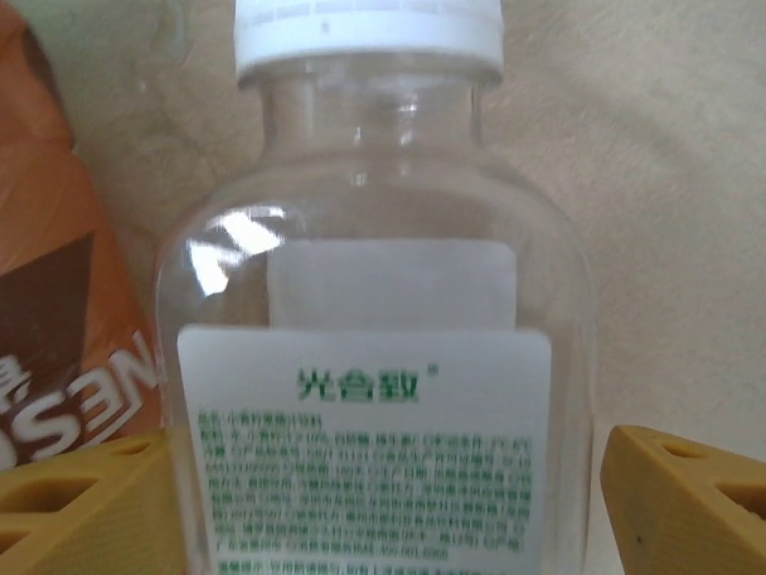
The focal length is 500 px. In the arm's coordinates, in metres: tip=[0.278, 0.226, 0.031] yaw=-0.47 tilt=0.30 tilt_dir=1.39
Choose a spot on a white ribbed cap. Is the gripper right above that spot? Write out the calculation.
White ribbed cap: at (292, 13)
Spot straight below the gripper: (403, 448)
Error right in the picture ≈ -0.011 m
Error up in the picture ≈ 0.071 m
Picture right, in the arm's axes = (cos(yaw), sin(yaw)) = (cos(-0.47), sin(-0.47)) = (0.892, -0.453)
Picture up, in the arm's axes = (-sin(yaw), cos(yaw)) = (0.453, 0.892)
Move = error right × picture right + error up × picture up = -0.011 × (0.892, -0.453) + 0.071 × (0.453, 0.892) = (0.022, 0.068) m
Target = tip + move = (0.278, 0.226) + (0.022, 0.068) = (0.300, 0.294) m
Length of the move = √(0.022² + 0.068²) = 0.071 m
Lined up (within 0.02 m)? 0.071 ≥ 0.02, so no
